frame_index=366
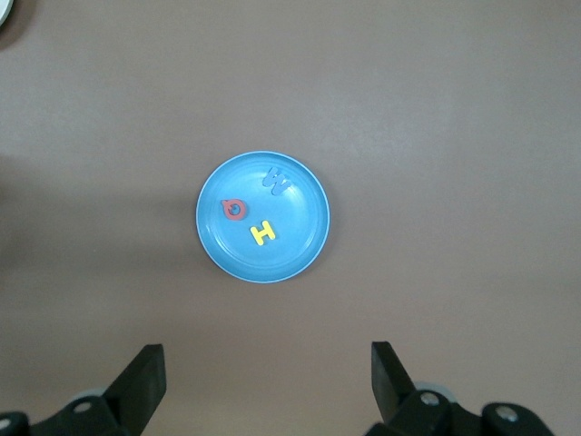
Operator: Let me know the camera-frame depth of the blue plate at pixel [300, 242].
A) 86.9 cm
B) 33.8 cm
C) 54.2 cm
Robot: C
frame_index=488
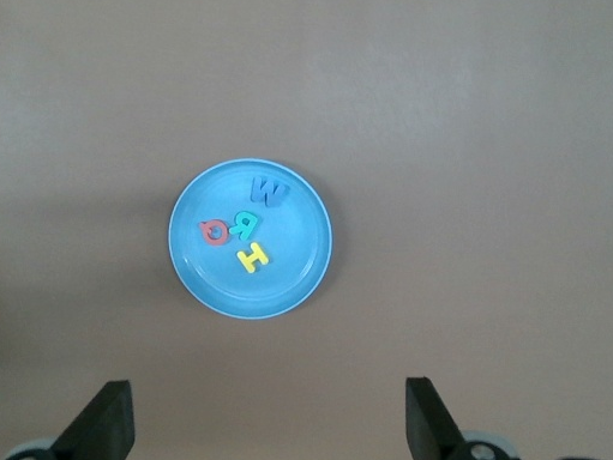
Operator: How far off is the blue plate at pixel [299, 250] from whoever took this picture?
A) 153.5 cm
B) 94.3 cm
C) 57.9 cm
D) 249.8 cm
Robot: C
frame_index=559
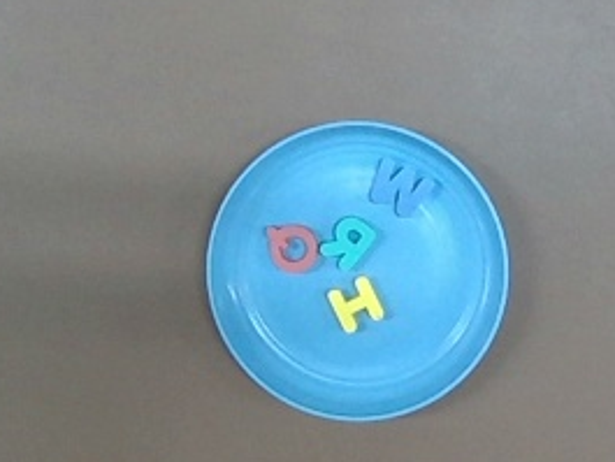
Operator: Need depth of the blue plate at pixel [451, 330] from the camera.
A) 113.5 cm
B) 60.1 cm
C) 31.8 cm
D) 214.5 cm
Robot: B
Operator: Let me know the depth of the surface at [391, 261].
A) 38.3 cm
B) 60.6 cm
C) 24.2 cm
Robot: B
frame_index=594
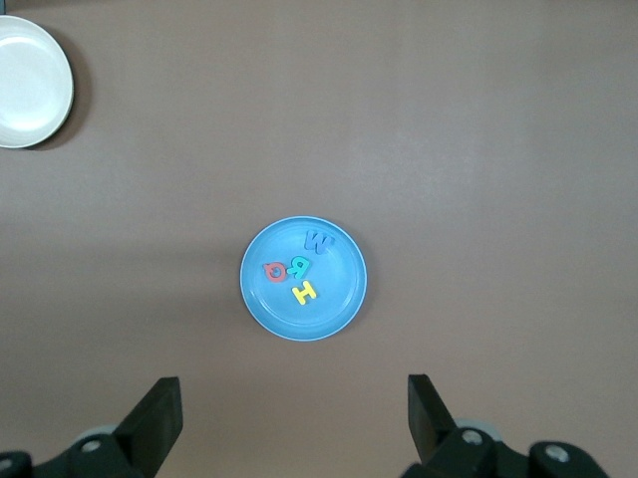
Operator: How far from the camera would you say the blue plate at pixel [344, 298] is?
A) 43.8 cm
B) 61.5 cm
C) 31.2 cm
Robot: B
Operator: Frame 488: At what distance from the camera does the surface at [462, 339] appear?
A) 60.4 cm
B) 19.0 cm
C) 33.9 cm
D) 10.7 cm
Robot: A
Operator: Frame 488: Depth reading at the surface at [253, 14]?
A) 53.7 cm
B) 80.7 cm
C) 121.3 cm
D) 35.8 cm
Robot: A
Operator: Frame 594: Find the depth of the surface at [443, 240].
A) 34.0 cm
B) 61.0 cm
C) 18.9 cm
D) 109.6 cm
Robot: B
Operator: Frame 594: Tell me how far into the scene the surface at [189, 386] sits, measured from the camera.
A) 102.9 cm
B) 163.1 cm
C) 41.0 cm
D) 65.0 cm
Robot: D
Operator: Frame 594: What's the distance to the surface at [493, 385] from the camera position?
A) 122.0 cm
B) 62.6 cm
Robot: B
